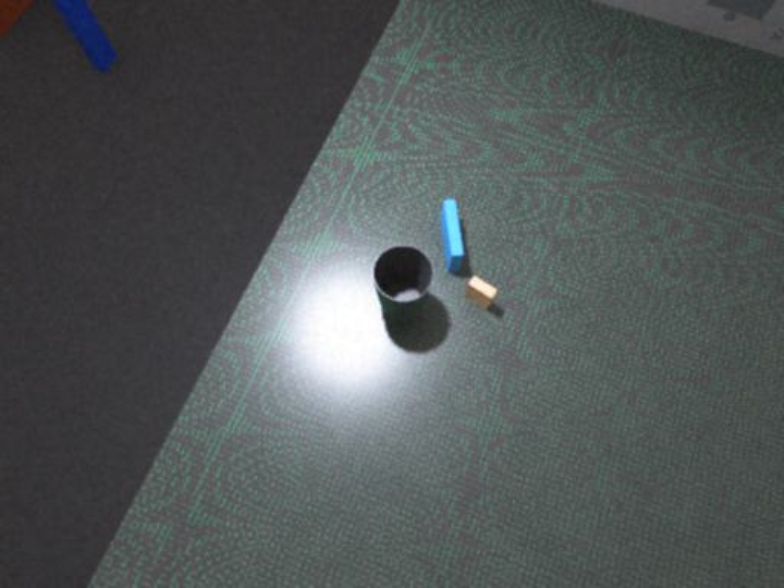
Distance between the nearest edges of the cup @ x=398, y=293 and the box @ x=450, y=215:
5.8 cm
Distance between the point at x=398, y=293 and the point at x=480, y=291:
14.6 cm
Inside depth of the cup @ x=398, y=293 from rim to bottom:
12.5 cm
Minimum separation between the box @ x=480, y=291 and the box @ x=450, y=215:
3.9 cm
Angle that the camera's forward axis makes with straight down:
21 deg
